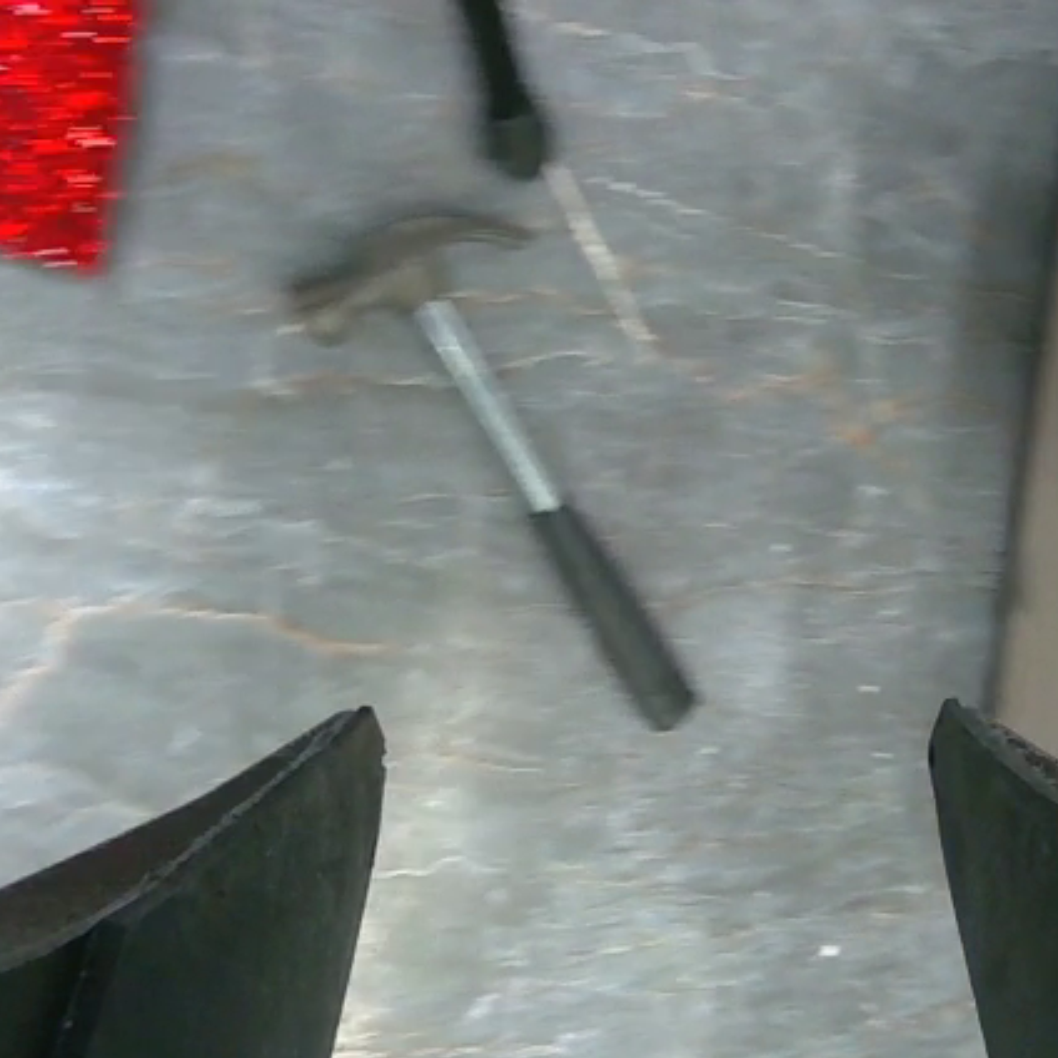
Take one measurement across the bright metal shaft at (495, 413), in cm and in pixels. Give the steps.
Actual span ~ 6.5 cm
Opposite edges: (429, 303), (553, 509)
Span in the image = sqrt((553 - 429)**2 + (509 - 303)**2) = 240 px
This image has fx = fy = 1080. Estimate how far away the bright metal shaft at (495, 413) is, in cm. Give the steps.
Depth = focal length * actual span / span in the image = 1080 * 6.5 / 240 = 29.2 cm
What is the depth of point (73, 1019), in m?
0.071
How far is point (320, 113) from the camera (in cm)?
27.8
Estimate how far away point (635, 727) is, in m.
0.342
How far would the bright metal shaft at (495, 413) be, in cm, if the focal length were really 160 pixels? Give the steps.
Depth = focal length * actual span / span in the image = 160 * 6.5 / 240 = 4.3 cm
